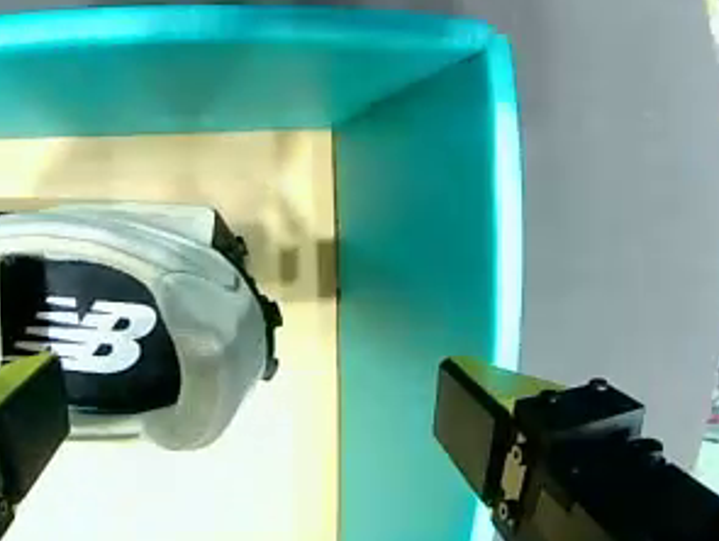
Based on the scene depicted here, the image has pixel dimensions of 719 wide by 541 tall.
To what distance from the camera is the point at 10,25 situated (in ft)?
0.268

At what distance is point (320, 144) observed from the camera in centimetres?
24.4

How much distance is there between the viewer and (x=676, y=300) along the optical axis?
1.204 feet

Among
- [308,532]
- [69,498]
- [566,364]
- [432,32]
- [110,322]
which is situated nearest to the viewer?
[432,32]

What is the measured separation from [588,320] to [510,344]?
227 millimetres

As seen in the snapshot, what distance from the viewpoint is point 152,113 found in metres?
0.169

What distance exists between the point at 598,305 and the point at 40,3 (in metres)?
0.382

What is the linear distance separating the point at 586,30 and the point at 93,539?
0.437 m

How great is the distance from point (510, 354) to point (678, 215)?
1.029 ft

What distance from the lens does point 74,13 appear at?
3.40 inches

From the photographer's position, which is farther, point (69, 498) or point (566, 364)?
point (566, 364)

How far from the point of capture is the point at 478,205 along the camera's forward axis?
13.5 cm

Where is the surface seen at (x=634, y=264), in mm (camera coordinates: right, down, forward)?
(202, 4, 340)

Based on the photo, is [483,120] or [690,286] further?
[690,286]

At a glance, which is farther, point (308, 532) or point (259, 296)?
point (308, 532)

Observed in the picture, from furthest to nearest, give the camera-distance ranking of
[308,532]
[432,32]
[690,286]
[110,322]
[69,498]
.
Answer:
[690,286]
[308,532]
[69,498]
[110,322]
[432,32]

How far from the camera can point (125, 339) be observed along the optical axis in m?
0.178

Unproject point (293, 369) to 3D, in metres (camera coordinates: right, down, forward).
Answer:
(-0.032, 0.050, 0.257)

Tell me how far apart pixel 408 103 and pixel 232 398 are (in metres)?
0.109

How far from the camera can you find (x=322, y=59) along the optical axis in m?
0.121

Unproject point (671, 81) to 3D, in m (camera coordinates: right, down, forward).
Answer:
(0.257, -0.134, 0.339)

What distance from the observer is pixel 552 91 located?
11.61 inches

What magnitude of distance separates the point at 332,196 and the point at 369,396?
0.097 m
